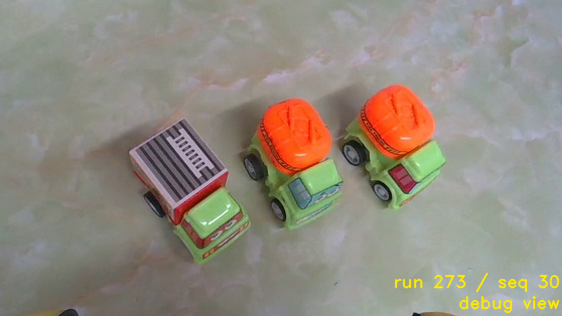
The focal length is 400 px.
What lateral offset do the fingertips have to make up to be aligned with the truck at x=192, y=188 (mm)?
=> 20 millimetres left.
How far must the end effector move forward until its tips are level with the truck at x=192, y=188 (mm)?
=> Approx. 58 millimetres.
